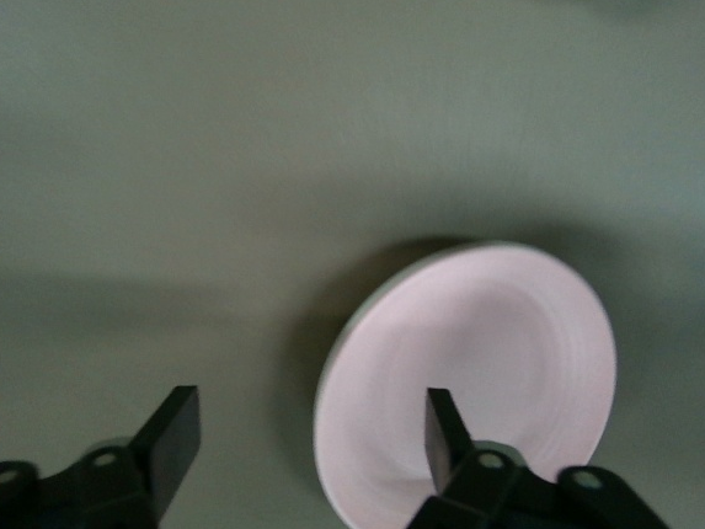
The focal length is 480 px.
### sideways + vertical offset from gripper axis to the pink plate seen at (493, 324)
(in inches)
right 3.9 inches / up 0.2 inches

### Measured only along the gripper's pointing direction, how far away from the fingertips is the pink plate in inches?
roughly 4.4 inches

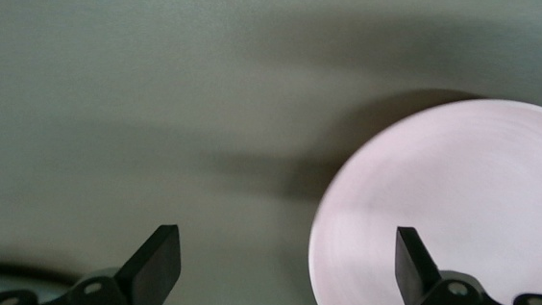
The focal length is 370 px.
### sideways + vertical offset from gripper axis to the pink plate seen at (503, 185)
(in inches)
right 5.0 inches / up 0.4 inches

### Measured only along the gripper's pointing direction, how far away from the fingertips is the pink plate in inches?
roughly 2.5 inches

